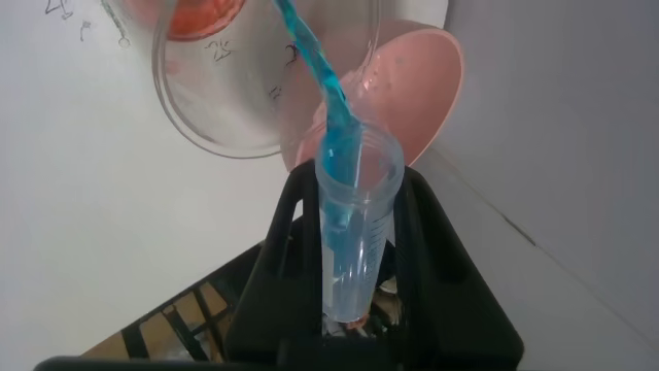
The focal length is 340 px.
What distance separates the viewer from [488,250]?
1.481ft

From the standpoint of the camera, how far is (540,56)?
0.256 m

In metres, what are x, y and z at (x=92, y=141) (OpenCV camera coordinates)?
(-0.138, -0.028, 0.195)

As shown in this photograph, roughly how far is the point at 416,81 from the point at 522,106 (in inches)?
3.98

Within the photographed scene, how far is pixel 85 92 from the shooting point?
176mm

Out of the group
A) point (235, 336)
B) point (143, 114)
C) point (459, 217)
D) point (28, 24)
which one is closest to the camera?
point (235, 336)

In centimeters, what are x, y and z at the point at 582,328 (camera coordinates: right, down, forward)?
(28.7, 15.6, 37.2)

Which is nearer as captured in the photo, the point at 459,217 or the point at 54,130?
the point at 54,130

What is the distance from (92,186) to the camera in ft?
0.706

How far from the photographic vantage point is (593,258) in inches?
12.36

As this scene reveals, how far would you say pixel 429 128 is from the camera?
0.957 ft

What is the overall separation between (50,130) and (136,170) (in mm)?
55

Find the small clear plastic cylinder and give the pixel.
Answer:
[355,222]

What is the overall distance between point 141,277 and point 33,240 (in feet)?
0.346

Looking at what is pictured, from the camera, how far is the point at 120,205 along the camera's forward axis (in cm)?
23.9

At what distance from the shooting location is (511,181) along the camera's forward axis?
0.354m

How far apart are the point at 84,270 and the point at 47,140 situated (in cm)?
12.8

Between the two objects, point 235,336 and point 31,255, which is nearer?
point 235,336
